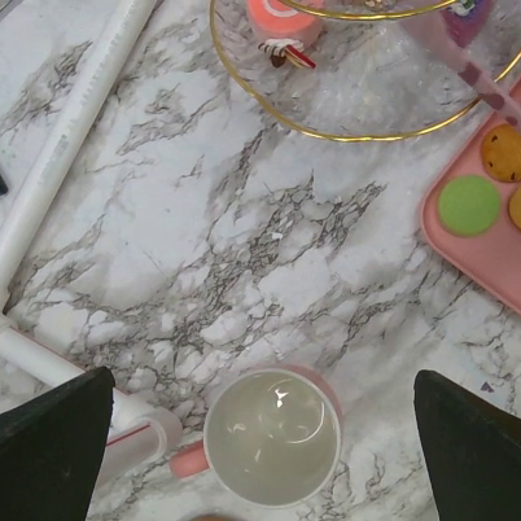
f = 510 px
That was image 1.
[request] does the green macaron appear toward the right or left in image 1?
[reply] right
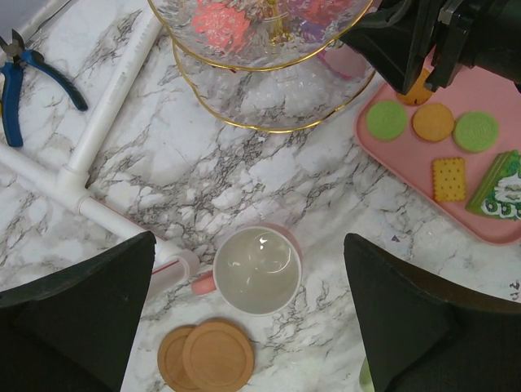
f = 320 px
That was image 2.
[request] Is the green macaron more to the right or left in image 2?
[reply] right
